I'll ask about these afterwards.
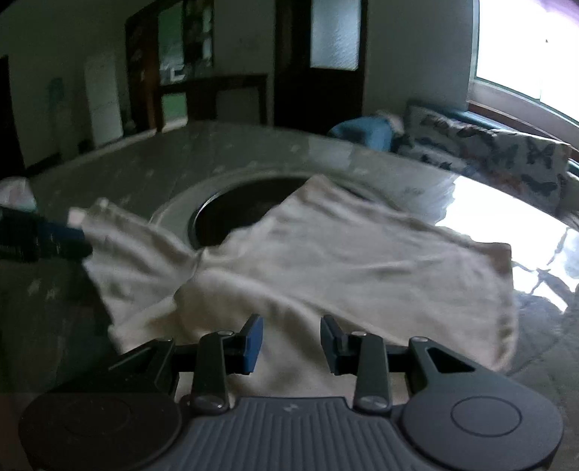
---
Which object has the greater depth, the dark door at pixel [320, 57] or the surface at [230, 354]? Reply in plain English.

The dark door at pixel [320, 57], by depth.

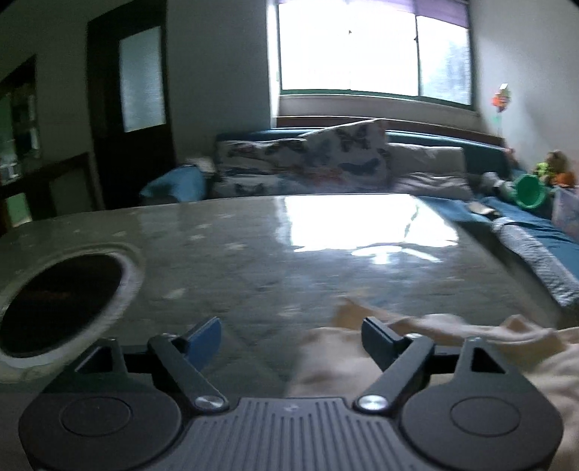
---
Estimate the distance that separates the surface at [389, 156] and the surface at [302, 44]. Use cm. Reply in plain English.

Estimated: 154 centimetres.

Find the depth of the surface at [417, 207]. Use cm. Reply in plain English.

The surface at [417, 207] sits about 48 centimetres away.

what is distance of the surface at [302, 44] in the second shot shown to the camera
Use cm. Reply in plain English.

I'd say 226 centimetres.

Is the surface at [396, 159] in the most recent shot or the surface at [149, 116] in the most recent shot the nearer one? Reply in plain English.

The surface at [396, 159] in the most recent shot.

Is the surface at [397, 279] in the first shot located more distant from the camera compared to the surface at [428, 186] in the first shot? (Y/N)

N

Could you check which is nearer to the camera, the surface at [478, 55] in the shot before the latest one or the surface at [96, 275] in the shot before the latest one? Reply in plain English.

Pretty sure it's the surface at [96, 275] in the shot before the latest one.

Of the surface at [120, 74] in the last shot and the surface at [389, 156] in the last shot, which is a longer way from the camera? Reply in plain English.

It would be the surface at [120, 74] in the last shot.

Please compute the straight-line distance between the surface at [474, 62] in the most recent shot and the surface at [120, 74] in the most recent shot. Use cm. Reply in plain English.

About 361 centimetres.

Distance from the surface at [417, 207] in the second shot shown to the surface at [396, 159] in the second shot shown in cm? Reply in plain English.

That's roughly 140 centimetres.

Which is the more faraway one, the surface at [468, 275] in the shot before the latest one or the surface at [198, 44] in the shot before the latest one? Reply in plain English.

The more distant is the surface at [198, 44] in the shot before the latest one.

